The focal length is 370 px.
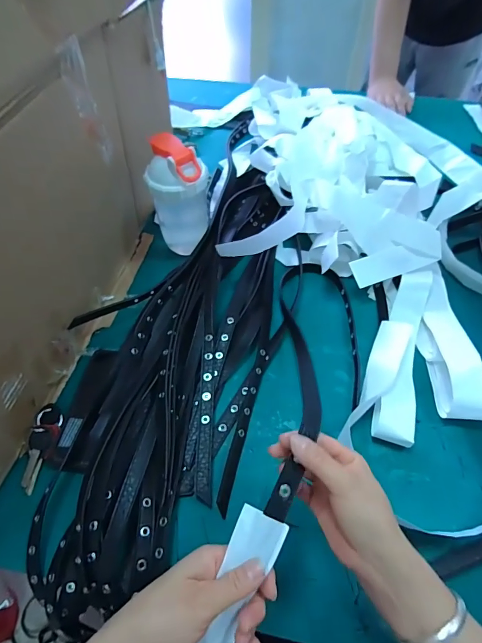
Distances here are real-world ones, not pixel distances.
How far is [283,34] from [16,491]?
72.08 inches

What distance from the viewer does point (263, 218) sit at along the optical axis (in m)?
0.710

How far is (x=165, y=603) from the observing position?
27.6cm

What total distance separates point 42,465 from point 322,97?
85.7 centimetres

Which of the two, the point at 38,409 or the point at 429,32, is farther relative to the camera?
the point at 429,32

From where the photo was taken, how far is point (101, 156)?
0.504m

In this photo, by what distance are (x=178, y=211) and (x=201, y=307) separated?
208 mm

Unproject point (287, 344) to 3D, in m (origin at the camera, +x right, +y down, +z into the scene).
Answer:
(0.071, 0.035, 0.559)

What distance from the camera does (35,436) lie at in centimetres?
46.1

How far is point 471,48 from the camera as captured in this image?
3.869 feet

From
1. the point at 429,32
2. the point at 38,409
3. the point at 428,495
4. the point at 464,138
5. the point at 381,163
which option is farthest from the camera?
the point at 429,32

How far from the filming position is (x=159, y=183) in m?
0.549

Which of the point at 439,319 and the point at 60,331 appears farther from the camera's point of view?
the point at 439,319

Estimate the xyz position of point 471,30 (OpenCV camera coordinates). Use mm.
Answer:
(705, -889, 1129)

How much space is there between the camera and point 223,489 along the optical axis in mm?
438

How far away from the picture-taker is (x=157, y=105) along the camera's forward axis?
619mm

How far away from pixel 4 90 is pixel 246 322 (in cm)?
38.0

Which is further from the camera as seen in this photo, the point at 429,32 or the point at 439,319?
the point at 429,32

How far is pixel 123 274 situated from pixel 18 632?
90.3cm

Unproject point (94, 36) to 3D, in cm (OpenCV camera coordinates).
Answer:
(-17.0, -33.0, 42.9)

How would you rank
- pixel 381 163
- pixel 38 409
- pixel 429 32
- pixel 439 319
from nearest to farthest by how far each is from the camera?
pixel 38 409, pixel 439 319, pixel 381 163, pixel 429 32

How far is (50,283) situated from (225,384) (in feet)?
0.845

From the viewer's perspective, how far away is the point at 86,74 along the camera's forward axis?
16.79 inches
